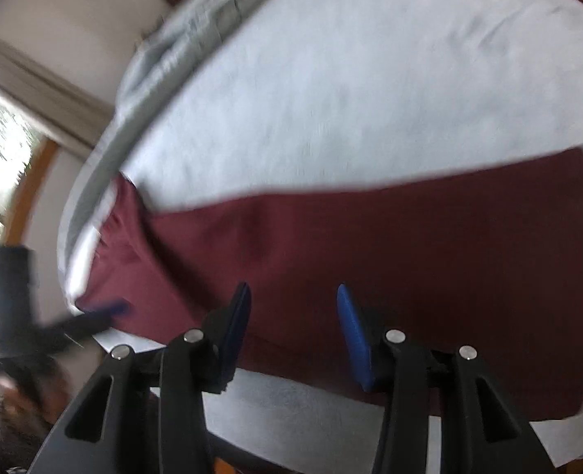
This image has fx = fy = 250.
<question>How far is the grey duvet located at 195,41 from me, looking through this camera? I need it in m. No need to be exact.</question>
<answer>0.63 m</answer>
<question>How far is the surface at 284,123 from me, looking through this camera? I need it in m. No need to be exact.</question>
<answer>0.29 m</answer>
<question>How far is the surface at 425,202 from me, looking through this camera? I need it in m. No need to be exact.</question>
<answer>0.15 m</answer>
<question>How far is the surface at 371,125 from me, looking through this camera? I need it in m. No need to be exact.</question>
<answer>0.21 m</answer>
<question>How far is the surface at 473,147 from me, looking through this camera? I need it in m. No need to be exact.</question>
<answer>0.15 m</answer>
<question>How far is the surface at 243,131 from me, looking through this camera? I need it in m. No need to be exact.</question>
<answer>0.34 m</answer>
